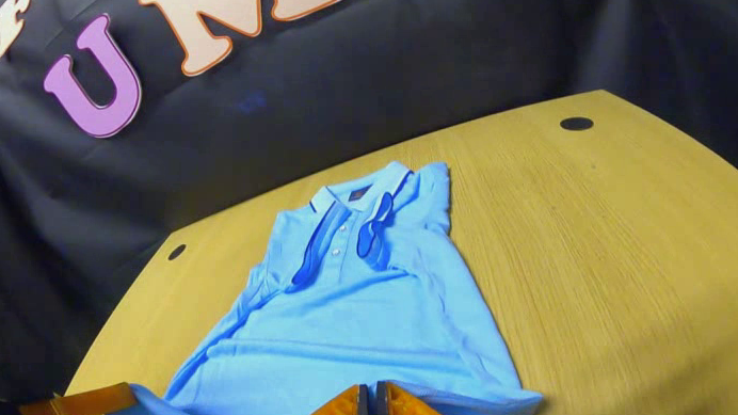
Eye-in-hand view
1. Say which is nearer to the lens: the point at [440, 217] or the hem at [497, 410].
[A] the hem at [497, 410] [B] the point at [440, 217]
A
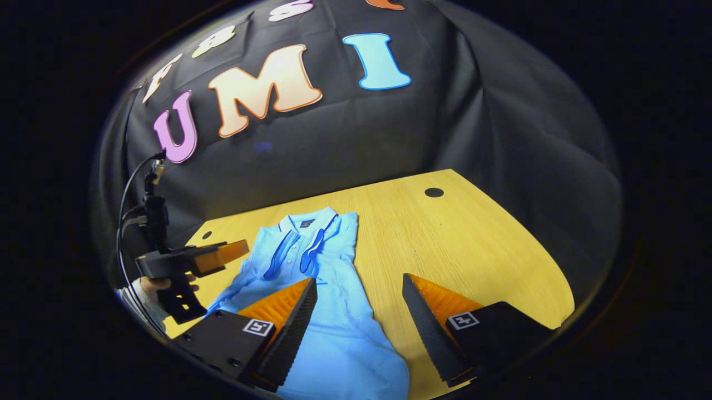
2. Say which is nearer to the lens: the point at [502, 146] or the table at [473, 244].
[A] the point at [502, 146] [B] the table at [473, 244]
B
